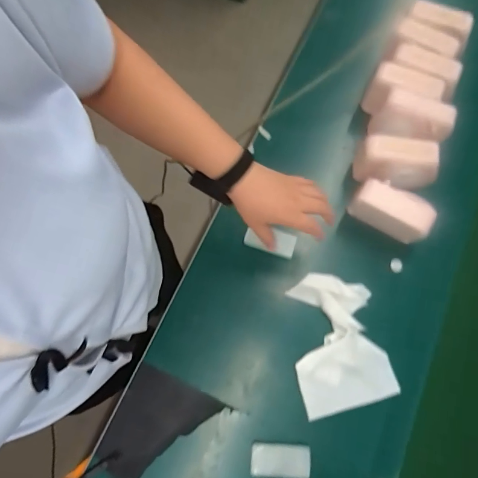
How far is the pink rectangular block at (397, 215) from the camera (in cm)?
64.2
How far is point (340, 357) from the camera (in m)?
0.609
